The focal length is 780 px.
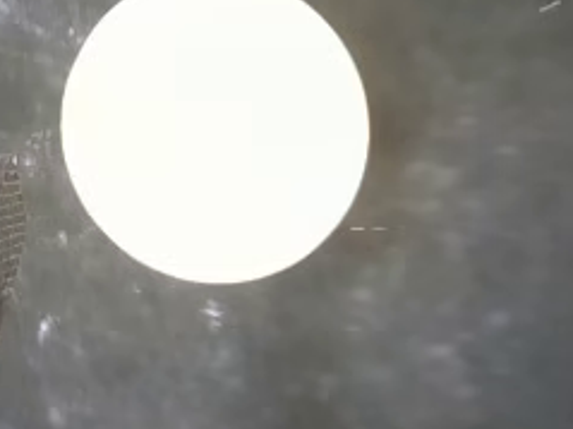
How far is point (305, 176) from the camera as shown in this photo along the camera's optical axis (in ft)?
0.544

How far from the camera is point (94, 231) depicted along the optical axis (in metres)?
0.213

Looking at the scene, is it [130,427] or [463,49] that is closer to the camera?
[463,49]

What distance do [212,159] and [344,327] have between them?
0.068 metres

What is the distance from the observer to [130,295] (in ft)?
0.707

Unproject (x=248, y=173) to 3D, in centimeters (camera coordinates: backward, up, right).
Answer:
(-16.7, 0.9, -0.8)

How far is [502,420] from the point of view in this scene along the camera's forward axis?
21.0cm

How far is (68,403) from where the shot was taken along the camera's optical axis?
0.741 feet

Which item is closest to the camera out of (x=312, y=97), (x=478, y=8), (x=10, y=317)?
(x=312, y=97)

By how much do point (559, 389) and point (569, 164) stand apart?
5.9 centimetres

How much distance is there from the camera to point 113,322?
0.714 ft

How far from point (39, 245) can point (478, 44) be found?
0.419 ft

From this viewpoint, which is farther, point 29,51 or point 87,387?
point 87,387

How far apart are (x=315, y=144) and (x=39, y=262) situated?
96mm

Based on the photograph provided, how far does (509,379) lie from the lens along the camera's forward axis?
0.207 meters

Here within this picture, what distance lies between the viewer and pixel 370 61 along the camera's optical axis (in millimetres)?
193

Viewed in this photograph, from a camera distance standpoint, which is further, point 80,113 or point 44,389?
point 44,389

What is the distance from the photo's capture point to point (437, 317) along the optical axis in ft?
0.675

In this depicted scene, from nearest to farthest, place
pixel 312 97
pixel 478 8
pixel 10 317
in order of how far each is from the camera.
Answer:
pixel 312 97 → pixel 478 8 → pixel 10 317

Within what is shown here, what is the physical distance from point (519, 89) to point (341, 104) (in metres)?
0.054

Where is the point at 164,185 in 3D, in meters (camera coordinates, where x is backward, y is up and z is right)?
(-0.169, 0.006, -0.027)

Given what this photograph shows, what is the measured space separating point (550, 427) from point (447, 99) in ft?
0.299

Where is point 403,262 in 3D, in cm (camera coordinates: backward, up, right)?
(-20.4, -1.2, 3.0)
